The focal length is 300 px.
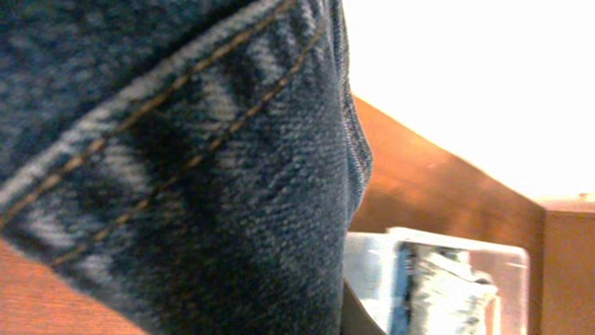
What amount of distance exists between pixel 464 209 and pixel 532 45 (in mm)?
449

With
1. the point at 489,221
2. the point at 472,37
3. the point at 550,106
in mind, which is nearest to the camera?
the point at 472,37

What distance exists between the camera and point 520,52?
1.135 ft

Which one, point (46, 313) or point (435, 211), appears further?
point (435, 211)

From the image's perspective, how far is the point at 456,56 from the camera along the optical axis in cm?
37.5

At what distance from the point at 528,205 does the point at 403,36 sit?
33.35 inches

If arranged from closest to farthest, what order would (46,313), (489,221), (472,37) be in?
1. (46,313)
2. (472,37)
3. (489,221)

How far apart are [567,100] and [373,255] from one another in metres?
0.353

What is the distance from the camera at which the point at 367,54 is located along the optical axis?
40.8 cm

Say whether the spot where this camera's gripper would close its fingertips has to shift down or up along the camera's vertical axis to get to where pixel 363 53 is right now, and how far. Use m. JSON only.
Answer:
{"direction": "up", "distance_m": 0.189}

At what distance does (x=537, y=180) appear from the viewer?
0.738 m

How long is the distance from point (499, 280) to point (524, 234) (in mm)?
445

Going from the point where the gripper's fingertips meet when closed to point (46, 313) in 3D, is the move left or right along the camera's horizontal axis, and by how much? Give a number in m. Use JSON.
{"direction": "left", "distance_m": 0.226}

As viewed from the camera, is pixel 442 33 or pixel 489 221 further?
pixel 489 221

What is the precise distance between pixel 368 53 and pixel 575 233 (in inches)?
38.87

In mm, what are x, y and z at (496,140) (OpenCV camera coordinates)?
(382, -53, 577)

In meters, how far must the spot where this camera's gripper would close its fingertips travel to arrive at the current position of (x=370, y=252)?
0.269

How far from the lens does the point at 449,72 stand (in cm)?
40.8

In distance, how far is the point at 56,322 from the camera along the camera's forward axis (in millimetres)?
271

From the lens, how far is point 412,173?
589 mm

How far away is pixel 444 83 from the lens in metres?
0.434

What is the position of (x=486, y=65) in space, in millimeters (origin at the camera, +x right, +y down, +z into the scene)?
(238, -130, 379)

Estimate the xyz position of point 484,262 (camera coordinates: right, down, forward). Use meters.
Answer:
(0.360, 0.183, 0.580)

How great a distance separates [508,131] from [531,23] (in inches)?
10.95

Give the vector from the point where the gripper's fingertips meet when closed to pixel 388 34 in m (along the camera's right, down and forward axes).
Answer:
(0.109, -0.195, 0.267)

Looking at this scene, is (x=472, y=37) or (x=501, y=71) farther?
(x=501, y=71)

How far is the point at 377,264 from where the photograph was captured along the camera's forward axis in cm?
33.5
